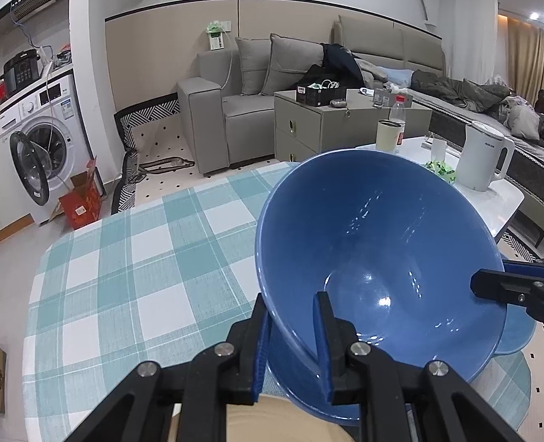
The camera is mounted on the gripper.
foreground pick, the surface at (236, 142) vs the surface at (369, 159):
The surface at (369, 159)
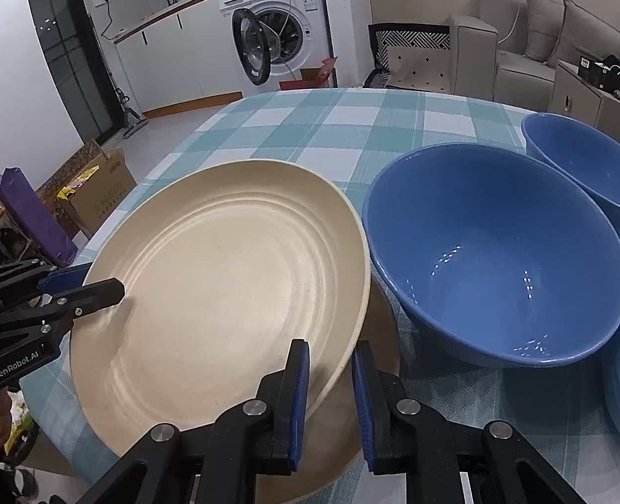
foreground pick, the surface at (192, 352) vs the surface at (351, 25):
The surface at (192, 352)
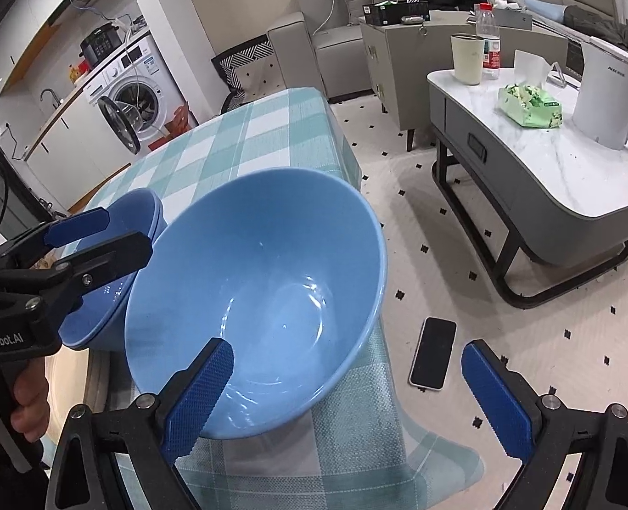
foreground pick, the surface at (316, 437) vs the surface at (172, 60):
The surface at (316, 437)
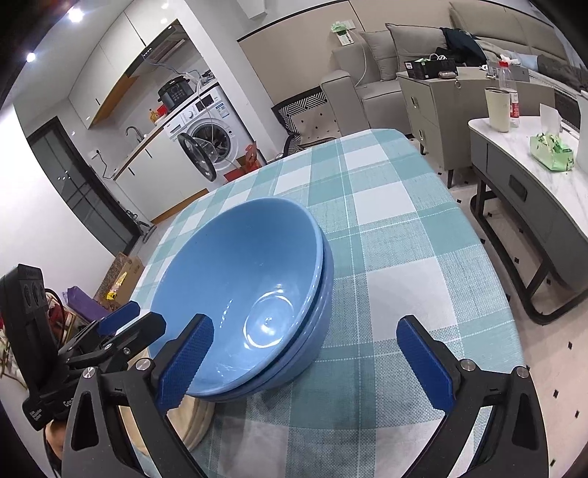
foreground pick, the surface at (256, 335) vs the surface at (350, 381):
The surface at (350, 381)
